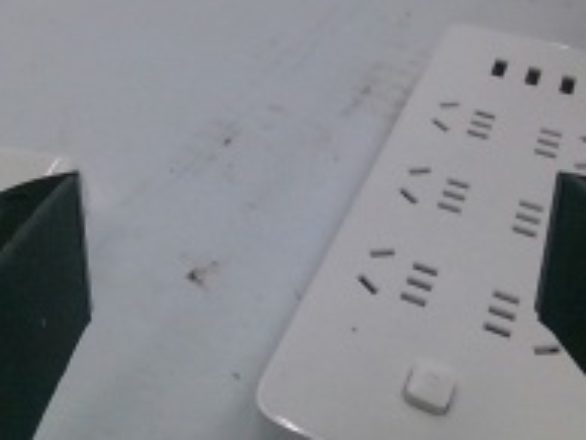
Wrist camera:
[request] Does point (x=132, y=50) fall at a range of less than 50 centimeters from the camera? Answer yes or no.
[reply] yes
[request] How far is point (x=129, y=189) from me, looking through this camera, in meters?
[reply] It's 0.272 meters away.
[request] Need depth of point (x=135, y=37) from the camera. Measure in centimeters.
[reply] I'd say 34.8 centimeters.
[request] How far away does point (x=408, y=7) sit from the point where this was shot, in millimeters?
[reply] Roughly 373 millimeters from the viewpoint.
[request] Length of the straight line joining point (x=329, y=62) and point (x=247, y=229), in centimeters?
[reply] Approximately 11.9 centimeters.
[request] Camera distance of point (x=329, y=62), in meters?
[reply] Depth: 0.335 meters.
